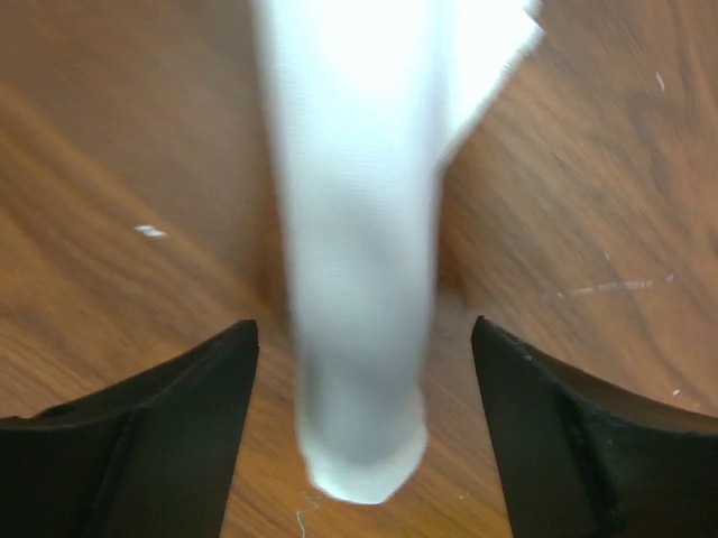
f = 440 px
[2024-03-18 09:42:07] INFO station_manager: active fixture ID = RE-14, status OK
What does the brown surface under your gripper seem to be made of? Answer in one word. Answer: Wood
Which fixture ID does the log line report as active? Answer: RE-14
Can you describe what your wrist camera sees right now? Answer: I see a brown wood-grain surface with some light scratches and small pale marks on it. A long, white, soft-looking object runs down from the top of the view, with a pointed flap sticking out near the top right. Two dark gripper fingers reach in from the lower left and lower right corners.
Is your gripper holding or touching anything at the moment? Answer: No, it doesn't appear to be.
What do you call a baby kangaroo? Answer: A joey
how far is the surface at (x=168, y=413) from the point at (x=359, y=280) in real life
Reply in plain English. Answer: approx 6.4 cm
